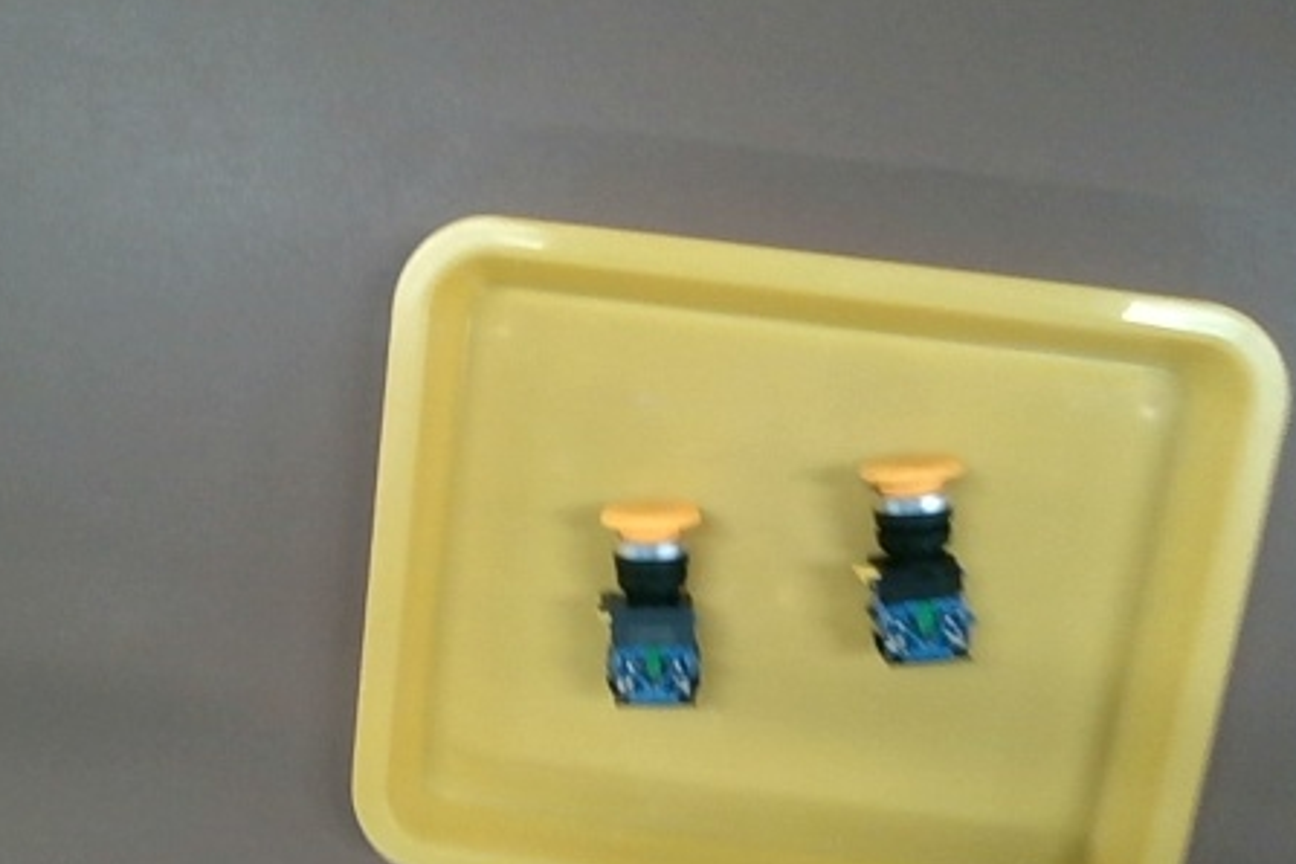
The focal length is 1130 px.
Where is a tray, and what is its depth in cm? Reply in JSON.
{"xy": [517, 749], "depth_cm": 48.3}
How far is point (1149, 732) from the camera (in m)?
0.446
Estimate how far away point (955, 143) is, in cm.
42.6
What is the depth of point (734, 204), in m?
0.436
